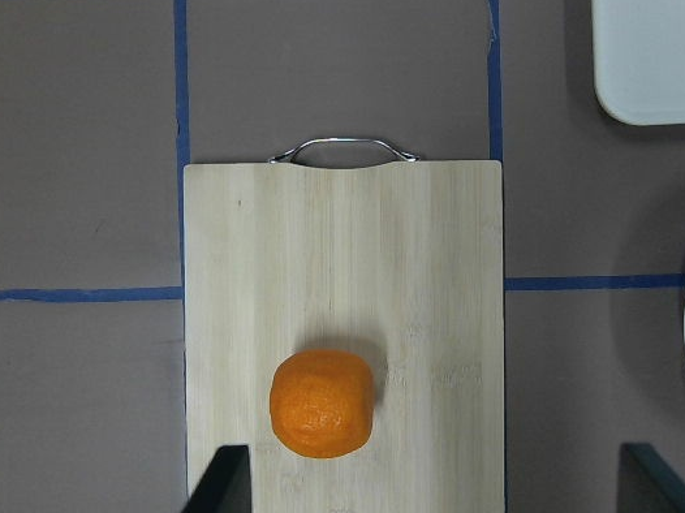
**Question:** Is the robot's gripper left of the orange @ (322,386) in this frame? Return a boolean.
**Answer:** False

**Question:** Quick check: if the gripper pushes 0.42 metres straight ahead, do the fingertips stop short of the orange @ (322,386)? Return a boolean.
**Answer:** False

